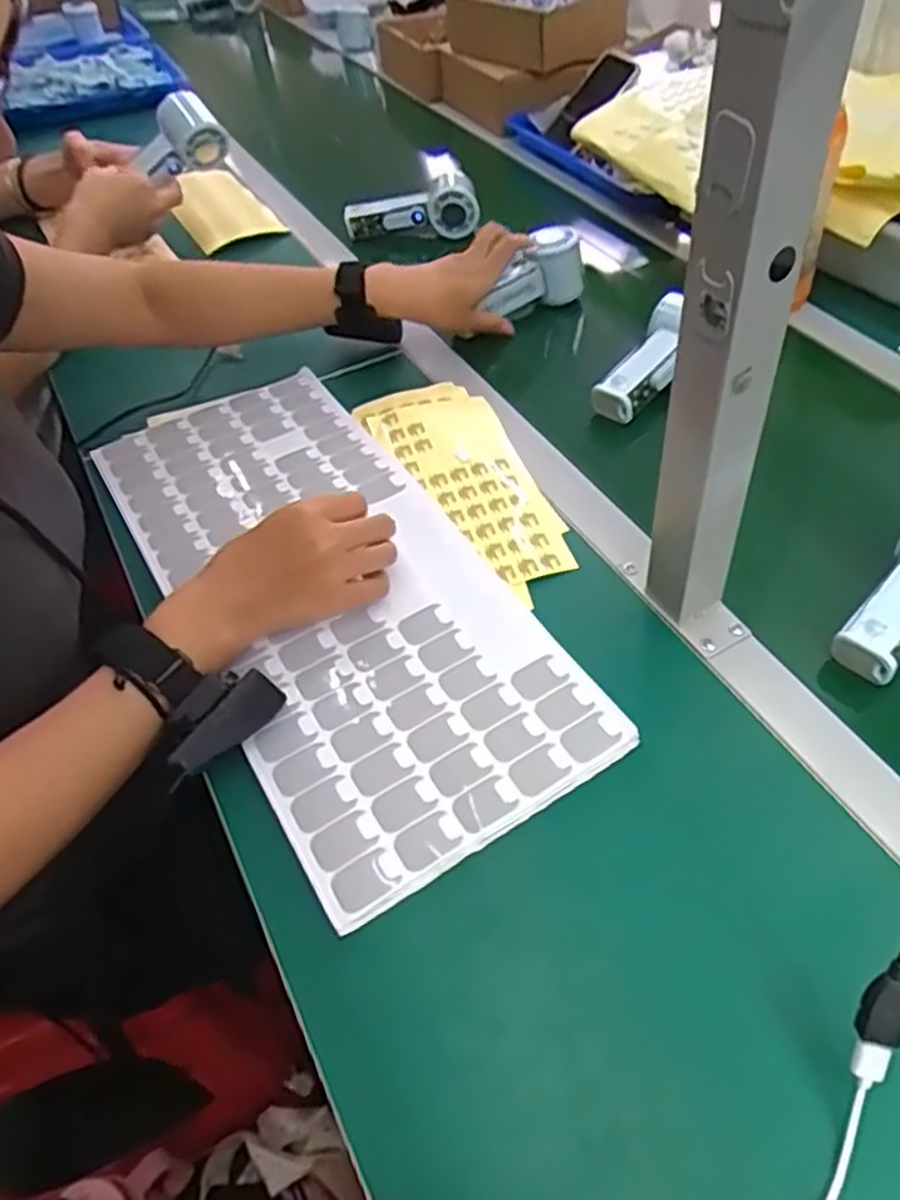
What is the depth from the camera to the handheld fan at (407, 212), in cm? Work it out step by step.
Opposite edges: (343, 208), (480, 207)
Real size parallel to the image plane ≈ 15.3 cm
Apparent size = sqrt((480 - 343)^2 + (208 - 207)^2) = 137 px
Focal length ≈ 790 px
Depth = focal length * real size / apparent size = 790 * 15.3 / 137 = 88.2 cm
